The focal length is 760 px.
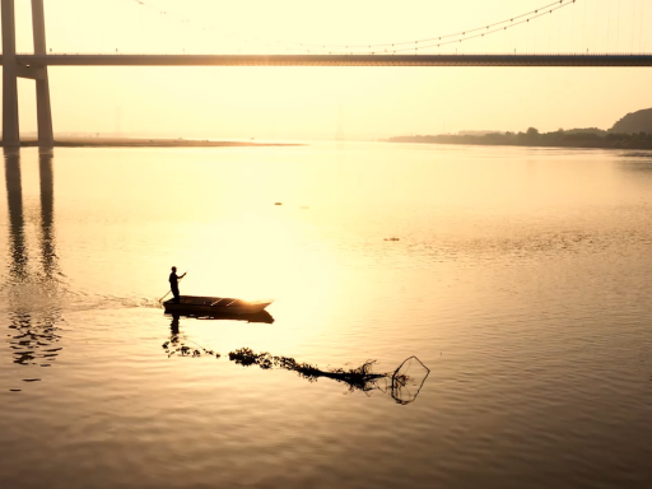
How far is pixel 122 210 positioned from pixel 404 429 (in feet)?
155

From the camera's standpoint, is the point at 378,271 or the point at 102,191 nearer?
the point at 378,271

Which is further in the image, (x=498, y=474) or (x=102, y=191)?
(x=102, y=191)

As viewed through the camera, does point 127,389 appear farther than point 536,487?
Yes

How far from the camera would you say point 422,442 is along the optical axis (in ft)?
45.0

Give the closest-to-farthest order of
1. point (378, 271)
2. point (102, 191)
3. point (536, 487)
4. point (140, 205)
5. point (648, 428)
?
1. point (536, 487)
2. point (648, 428)
3. point (378, 271)
4. point (140, 205)
5. point (102, 191)

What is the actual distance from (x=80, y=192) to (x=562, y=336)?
2291 inches

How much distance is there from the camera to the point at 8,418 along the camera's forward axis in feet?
48.5

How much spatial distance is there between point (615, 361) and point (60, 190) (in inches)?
2507

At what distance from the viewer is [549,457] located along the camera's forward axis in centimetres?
1306

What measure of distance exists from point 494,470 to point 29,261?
2680cm

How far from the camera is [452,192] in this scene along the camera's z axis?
257 feet

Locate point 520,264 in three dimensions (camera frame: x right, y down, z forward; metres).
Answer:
(8.93, 0.91, 34.76)

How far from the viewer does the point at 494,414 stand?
1498 centimetres

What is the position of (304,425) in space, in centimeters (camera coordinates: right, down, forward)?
(-40, 347, 1452)

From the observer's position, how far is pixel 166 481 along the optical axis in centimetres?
1218

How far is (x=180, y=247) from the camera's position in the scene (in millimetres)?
39853

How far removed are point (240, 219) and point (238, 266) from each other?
70.3ft

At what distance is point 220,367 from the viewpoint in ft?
60.4

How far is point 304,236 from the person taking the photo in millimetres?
46216

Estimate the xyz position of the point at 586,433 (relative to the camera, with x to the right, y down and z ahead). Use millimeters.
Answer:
(4854, 3525, 14076)

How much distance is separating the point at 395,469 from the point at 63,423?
6469mm

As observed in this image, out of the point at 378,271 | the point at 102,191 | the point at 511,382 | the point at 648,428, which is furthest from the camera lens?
the point at 102,191
